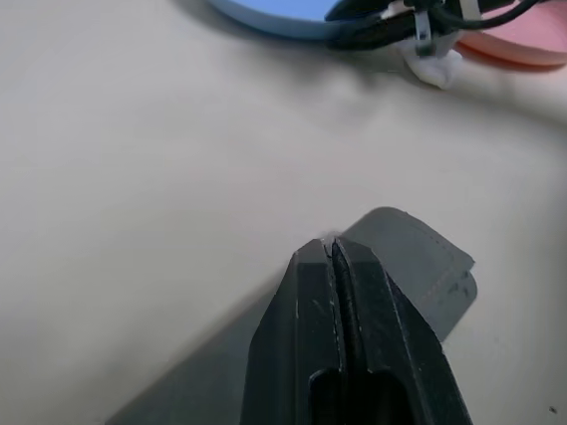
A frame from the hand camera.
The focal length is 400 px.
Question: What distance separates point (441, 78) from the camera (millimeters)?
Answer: Approximately 306 mm

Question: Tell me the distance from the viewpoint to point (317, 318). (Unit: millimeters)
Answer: Approximately 66 mm

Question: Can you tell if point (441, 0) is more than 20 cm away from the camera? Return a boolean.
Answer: True

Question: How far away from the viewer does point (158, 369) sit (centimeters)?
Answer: Approximately 15.0 cm

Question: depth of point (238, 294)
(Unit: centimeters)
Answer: Approximately 17.5 cm

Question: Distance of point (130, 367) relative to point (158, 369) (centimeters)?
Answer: Approximately 1.1 cm

